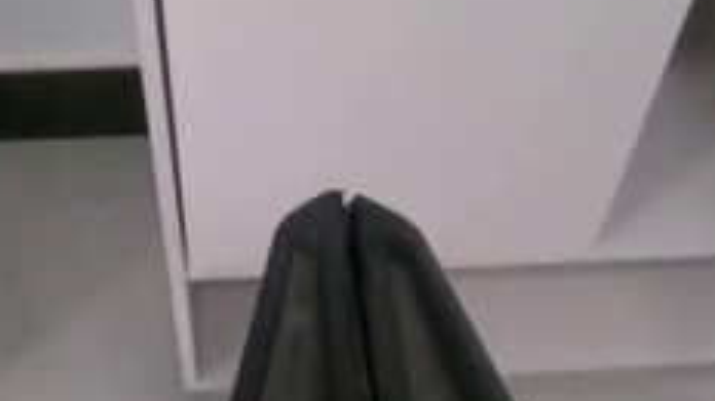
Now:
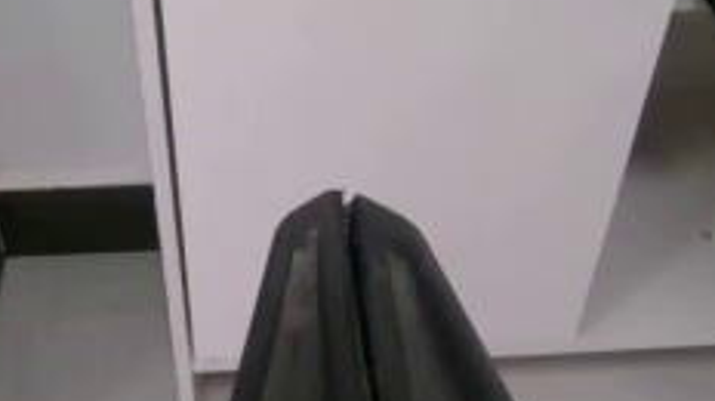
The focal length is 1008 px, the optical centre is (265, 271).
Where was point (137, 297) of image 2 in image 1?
[127, 187]
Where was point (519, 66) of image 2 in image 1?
out of view
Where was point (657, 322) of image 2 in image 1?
[681, 230]
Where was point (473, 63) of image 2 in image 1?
out of view
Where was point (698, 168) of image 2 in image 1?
out of view
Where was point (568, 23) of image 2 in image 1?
out of view
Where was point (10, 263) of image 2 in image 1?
out of view
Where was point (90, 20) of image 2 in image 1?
out of view
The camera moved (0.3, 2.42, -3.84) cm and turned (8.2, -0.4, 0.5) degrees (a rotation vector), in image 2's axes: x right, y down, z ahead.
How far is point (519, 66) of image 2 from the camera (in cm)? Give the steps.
Match in image 1: out of view, so can't triangulate
Depth ≈ 44.5 cm
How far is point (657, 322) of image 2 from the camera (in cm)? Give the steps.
Match in image 1: (681, 230)
Lens distortion: small
Corrected for the turn = (681, 230) rotated by (-8.2, 0.4, -0.5) degrees = (691, 371)
Shift in y = 371 - 322 = 49 px
Pixels from centre = 371 - 271 = 100 px
Depth = (focal length * move down - pixels from centre * move ahead) / shift = (1008 * 2.42 - 100 * (-3.84)) / 49 = (2439.36 - (-384)) / 49 = 2823.36 / 49 = 57.6 cm
